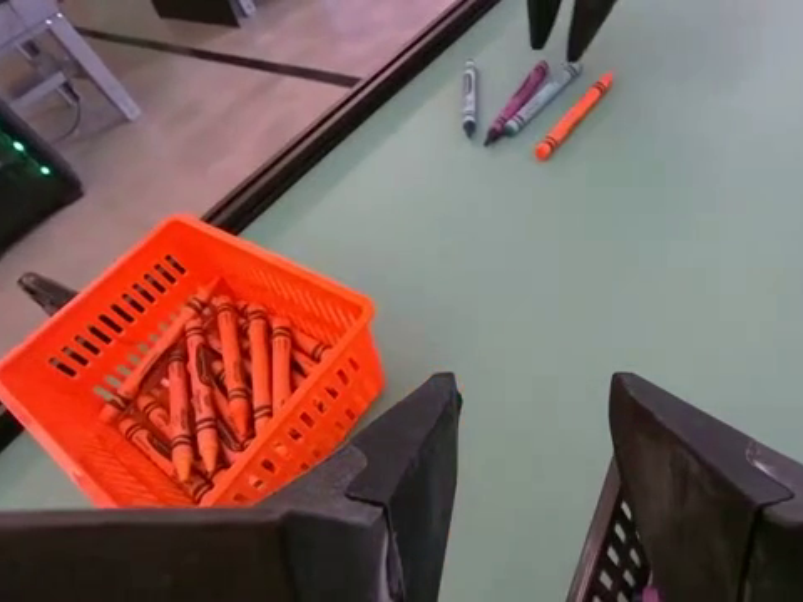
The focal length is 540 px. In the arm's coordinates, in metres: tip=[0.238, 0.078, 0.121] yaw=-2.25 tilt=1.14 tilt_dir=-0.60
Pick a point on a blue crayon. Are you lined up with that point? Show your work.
Blue crayon: at (572, 67)
Going straight down, the gripper lands at: (568, 569)
Gap right in the picture: about 0.038 m
Gap up in the picture: about 0.298 m
Picture right, in the arm's axes = (cos(yaw), sin(yaw)) = (cos(-2.25), sin(-2.25)) = (-0.628, -0.778)
Picture up, in the arm's axes = (-sin(yaw), cos(yaw)) = (0.778, -0.628)
Move = gap right * picture right + gap up * picture up = 0.038 * (-0.628, -0.778) + 0.298 * (0.778, -0.628) = (0.208, -0.217) m
Target = tip + move = (0.238, 0.078) + (0.208, -0.217) = (0.446, -0.139) m
Distance to move = sqrt(0.208^2 + (-0.217)^2) = 0.301 m
Lined up (within 0.02 m)? 0.301 >= 0.02, so no
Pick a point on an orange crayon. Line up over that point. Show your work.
Orange crayon: at (576, 114)
Going straight down, the gripper lands at: (568, 569)
Gap right in the picture: about 0.034 m
Gap up in the picture: about 0.245 m
Picture right, in the arm's axes = (cos(yaw), sin(yaw)) = (cos(-2.25), sin(-2.25)) = (-0.628, -0.778)
Picture up, in the arm's axes = (-sin(yaw), cos(yaw)) = (0.778, -0.628)
Move = gap right * picture right + gap up * picture up = 0.034 * (-0.628, -0.778) + 0.245 * (0.778, -0.628) = (0.169, -0.180) m
Target = tip + move = (0.238, 0.078) + (0.169, -0.180) = (0.407, -0.102) m
Distance to move = sqrt(0.169^2 + (-0.180)^2) = 0.247 m
Lined up before moving (within 0.02 m)? 0.247 >= 0.02, so no
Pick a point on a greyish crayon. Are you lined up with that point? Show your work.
Greyish crayon: at (469, 66)
Going straight down, the gripper lands at: (568, 569)
Gap right in the picture: about -0.030 m
Gap up in the picture: about 0.324 m
Picture right, in the arm's axes = (cos(yaw), sin(yaw)) = (cos(-2.25), sin(-2.25)) = (-0.628, -0.778)
Picture up, in the arm's axes = (-sin(yaw), cos(yaw)) = (0.778, -0.628)
Move = gap right * picture right + gap up * picture up = -0.030 * (-0.628, -0.778) + 0.324 * (0.778, -0.628) = (0.271, -0.180) m
Target = tip + move = (0.238, 0.078) + (0.271, -0.180) = (0.509, -0.102) m
Distance to move = sqrt(0.271^2 + (-0.180)^2) = 0.325 m
Lined up (within 0.02 m)? 0.325 >= 0.02, so no
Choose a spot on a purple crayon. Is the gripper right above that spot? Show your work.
Purple crayon: at (536, 77)
Going straight down, the gripper lands at: (568, 569)
Gap right in the picture: about 0.014 m, ignoring height (the point only appears left of the landing spot because of the viewpoint)
Gap up in the picture: about 0.293 m
Picture right, in the arm's axes = (cos(yaw), sin(yaw)) = (cos(-2.25), sin(-2.25)) = (-0.628, -0.778)
Picture up, in the arm's axes = (-sin(yaw), cos(yaw)) = (0.778, -0.628)
Move = gap right * picture right + gap up * picture up = 0.014 * (-0.628, -0.778) + 0.293 * (0.778, -0.628) = (0.219, -0.195) m
Target = tip + move = (0.238, 0.078) + (0.219, -0.195) = (0.457, -0.117) m
Distance to move = sqrt(0.219^2 + (-0.195)^2) = 0.293 m
Lined up (within 0.02 m)? 0.293 >= 0.02, so no
